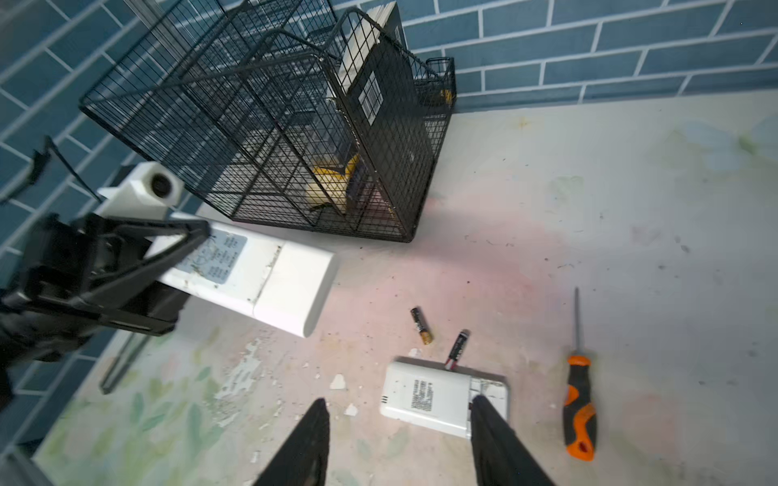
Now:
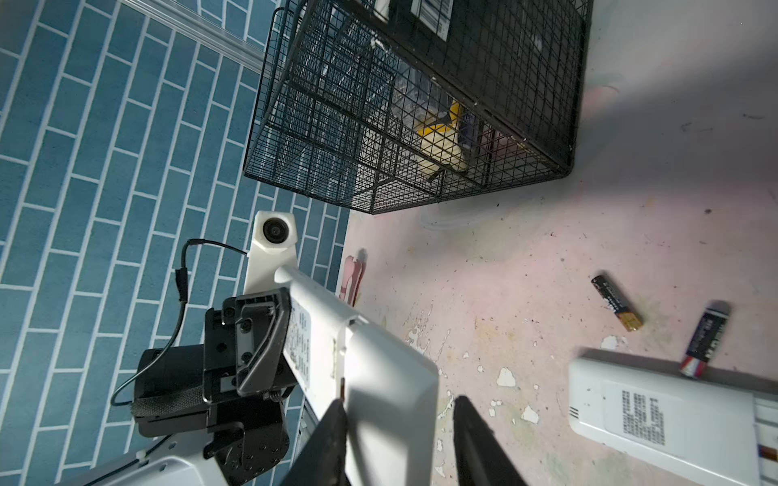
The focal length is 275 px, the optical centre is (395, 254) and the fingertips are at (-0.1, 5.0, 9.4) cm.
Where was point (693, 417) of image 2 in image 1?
[446, 391]
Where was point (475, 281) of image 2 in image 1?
[329, 302]
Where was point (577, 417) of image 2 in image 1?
[386, 402]
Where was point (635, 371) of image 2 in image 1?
[423, 367]
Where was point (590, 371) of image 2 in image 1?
[399, 369]
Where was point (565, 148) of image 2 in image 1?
[411, 225]
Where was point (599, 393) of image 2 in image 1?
[402, 383]
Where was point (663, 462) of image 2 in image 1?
[428, 423]
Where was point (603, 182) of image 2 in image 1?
[428, 253]
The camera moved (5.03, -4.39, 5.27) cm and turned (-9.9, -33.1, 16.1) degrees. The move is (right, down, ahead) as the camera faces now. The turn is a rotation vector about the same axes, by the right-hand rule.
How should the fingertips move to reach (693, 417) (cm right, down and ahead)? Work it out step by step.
In image 1: (446, 391)
Lens distortion: small
Without the rotation = (446, 391) rotated by (9.9, 33.1, -16.1) degrees = (689, 324)
Parallax in y = 324 - 417 = -93 px
Pixels from centre = 324 - 254 = 70 px
Depth = (focal length * move down - pixels from centre * move ahead) / parallax = (275 * (-4.39) - 70 * 5.27) / (-93) = (-1207.25 - 368.9) / (-93) = -1576.15 / (-93) = 16.9 cm
Right of the camera ≈ 18.4 cm
Down from the camera ≈ 9.4 cm
Offset = (right, down, depth) - fingertips = (18.4, 9.4, 16.9) - (-0.1, 5.0, 9.4) = (18.5, 4.4, 7.5) cm
Between the fingers? no
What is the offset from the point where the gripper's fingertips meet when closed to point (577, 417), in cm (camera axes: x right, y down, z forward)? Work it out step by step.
In image 1: (386, 402)
Lens distortion: small
Without the rotation = (386, 402) rotated by (9.9, 33.1, -16.1) degrees = (597, 340)
Parallax in y = 340 - 417 = -77 px
Pixels from centre = 340 - 254 = 86 px
Depth = (focal length * move down - pixels from centre * move ahead) / parallax = (275 * (-4.39) - 86 * 5.27) / (-77) = (-1207.25 - 453.22) / (-77) = -1660.47 / (-77) = 21.6 cm
Right of the camera ≈ 14.3 cm
Down from the camera ≈ 12.0 cm
Offset = (right, down, depth) - fingertips = (14.3, 12.0, 21.6) - (-0.1, 5.0, 9.4) = (14.4, 7.0, 12.2) cm
Between the fingers? no
